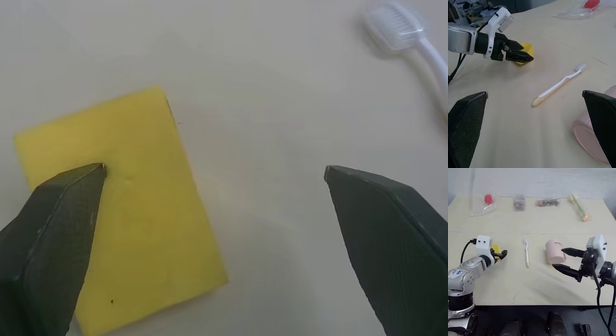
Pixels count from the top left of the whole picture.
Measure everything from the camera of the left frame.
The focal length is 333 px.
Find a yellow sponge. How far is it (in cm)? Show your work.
Position in the image: (130, 223)
Edges: (85, 109), (159, 310)
Apparent size = sqrt((159 - 85)**2 + (310 - 109)**2) = 214 px
Actual size ~ 6.7 cm
Distance = focal length * actual size / apparent size = 333 * 6.7 / 214 = 10.4 cm
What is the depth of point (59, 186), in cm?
7.4
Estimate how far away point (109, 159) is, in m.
0.105
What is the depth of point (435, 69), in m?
0.176
